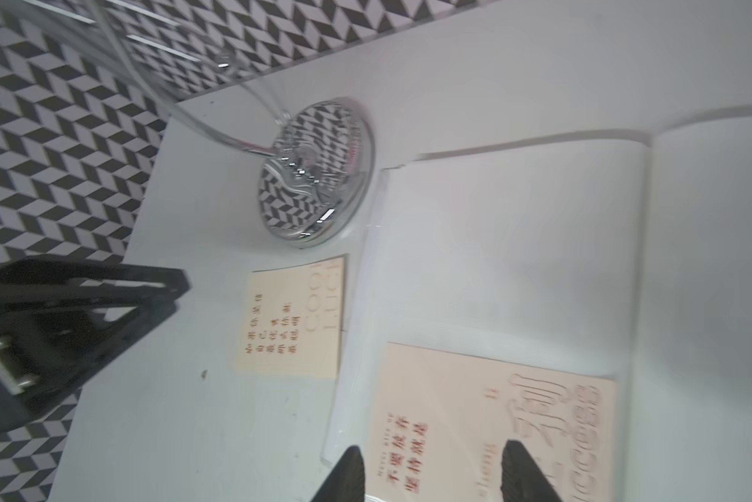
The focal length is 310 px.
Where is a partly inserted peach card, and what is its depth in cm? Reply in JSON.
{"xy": [453, 403], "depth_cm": 21.2}
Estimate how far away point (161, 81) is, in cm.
55.5
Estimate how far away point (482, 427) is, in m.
0.201
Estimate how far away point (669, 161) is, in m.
0.190
